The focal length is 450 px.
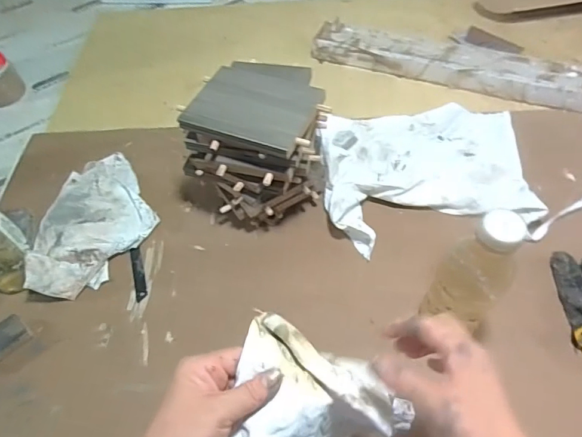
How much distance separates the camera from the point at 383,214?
0.65 m

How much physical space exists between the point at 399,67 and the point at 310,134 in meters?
0.38

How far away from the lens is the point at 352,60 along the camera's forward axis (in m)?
0.90

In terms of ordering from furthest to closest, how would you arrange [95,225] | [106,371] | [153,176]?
[153,176] > [95,225] > [106,371]

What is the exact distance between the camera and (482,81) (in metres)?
0.83

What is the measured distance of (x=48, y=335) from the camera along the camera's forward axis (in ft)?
1.95

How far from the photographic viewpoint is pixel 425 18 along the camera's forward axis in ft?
3.36

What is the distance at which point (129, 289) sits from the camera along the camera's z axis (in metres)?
0.62

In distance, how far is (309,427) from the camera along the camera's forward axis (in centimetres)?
33.1

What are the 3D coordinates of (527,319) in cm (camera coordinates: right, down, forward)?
(29.7, 12.8, 55.2)

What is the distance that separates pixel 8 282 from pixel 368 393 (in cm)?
54.6

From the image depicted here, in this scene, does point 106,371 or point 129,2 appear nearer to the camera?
point 106,371

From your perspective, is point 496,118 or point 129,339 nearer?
point 129,339

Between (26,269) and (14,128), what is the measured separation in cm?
46.5

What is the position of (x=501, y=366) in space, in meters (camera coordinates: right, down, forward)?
(0.249, 0.177, 0.517)

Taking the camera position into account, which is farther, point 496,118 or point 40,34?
point 40,34

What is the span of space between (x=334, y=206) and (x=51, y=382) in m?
0.44

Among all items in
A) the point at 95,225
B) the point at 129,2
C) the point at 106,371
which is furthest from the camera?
the point at 129,2

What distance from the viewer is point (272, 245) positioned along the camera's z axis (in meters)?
0.66

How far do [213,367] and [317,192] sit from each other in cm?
40.5

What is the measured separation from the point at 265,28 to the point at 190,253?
1.871ft

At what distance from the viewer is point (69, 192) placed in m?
0.70

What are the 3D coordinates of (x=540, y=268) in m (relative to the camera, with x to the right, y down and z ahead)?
(0.332, 0.069, 0.593)
